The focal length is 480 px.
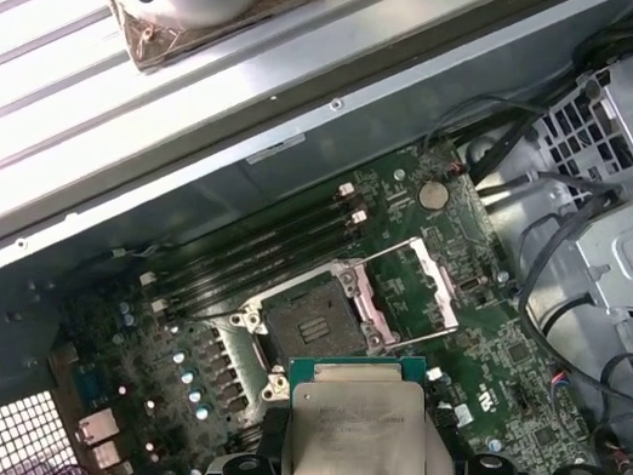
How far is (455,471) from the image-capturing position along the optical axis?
11.3 cm

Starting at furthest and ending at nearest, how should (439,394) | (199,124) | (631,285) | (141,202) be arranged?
1. (199,124)
2. (439,394)
3. (631,285)
4. (141,202)

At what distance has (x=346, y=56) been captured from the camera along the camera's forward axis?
1.216ft

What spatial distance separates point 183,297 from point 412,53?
0.23 metres

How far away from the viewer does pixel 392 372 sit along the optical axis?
0.16 metres

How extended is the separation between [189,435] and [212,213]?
154mm

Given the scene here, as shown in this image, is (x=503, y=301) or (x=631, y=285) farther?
(x=503, y=301)

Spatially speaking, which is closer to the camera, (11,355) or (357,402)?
(357,402)

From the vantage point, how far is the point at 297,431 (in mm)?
154

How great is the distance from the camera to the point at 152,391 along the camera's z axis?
33.3 centimetres

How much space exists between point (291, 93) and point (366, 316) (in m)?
0.18

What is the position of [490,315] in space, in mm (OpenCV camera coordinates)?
(120, 54, 328)

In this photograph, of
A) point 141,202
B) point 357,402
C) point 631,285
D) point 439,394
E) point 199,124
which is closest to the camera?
point 357,402

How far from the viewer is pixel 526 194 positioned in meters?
0.35

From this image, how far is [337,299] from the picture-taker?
1.081 feet

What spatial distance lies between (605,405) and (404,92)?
25.9cm

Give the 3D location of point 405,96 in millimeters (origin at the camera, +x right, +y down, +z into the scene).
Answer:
(44, -69, 236)

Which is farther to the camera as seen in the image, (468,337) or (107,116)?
(107,116)

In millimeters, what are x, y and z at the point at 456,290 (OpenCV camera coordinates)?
(97, 36, 329)

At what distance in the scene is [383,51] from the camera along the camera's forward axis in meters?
0.19

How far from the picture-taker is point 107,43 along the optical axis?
15.33 inches

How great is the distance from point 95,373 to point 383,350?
199 mm

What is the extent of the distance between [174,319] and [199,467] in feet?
0.34
